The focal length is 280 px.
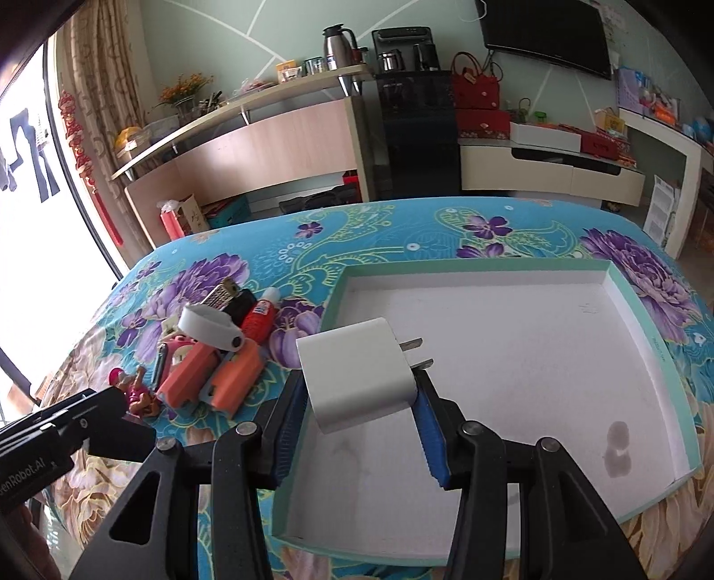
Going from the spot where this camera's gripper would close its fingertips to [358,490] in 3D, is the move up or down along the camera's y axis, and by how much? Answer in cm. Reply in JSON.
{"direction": "down", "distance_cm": 7.5}

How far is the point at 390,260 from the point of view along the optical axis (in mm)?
302

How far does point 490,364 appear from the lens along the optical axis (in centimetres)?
18.3

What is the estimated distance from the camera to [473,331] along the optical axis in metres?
0.209

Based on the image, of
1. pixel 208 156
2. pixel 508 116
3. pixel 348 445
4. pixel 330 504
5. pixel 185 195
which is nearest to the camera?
pixel 330 504

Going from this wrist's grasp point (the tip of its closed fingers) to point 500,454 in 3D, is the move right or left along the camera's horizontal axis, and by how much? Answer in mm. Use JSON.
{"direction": "right", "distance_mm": 41}

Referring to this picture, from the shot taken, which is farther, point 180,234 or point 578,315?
point 180,234

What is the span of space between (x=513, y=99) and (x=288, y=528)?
6.006ft

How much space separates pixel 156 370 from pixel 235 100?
1.633 metres

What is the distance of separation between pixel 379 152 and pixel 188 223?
1111mm

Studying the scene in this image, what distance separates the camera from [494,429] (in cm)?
14.8

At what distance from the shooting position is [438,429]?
78mm

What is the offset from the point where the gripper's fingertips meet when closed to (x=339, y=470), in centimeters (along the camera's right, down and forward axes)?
(-1.1, 6.7, 2.2)

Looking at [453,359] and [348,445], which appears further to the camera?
[453,359]

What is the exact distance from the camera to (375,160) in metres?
1.377

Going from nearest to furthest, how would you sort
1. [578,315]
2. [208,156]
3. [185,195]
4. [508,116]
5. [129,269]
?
[578,315]
[508,116]
[129,269]
[208,156]
[185,195]

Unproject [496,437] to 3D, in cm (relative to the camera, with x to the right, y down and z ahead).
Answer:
(4.4, 4.0, 7.0)

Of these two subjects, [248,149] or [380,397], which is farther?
[248,149]

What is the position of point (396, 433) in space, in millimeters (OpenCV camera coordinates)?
(26, 83, 163)

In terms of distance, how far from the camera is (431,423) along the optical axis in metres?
0.084

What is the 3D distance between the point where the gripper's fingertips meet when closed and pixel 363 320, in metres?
0.117

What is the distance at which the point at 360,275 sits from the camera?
0.857ft

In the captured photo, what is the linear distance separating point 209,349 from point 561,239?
0.412 m

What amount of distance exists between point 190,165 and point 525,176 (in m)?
1.902

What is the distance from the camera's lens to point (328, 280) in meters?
0.300

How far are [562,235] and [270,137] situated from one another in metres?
1.435

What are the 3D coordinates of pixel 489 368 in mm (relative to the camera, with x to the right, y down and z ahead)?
(99, 46, 181)
